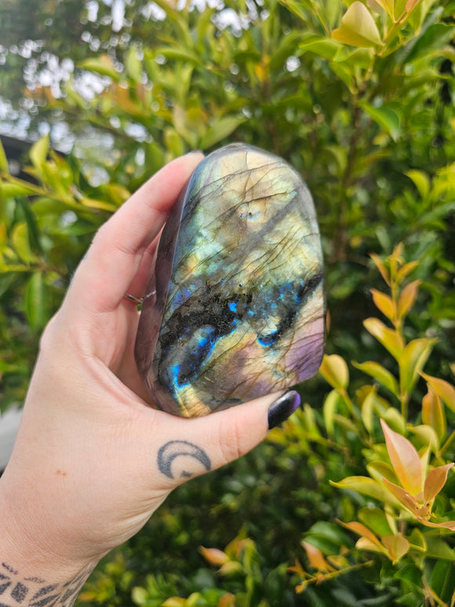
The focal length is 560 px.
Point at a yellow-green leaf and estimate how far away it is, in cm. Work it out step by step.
Location: (403, 460)
Endpoints: (382, 419), (419, 492)
Apparent span = √((419 − 382)² + (492 − 419)²) = 82 px
Actual span ≈ 4.8 cm
Distance from the camera = focal length × actual span ÷ apparent span = 560 × 4.8 ÷ 82 = 32.8 cm
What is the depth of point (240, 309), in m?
0.399
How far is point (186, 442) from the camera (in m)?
0.397
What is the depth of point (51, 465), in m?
0.394
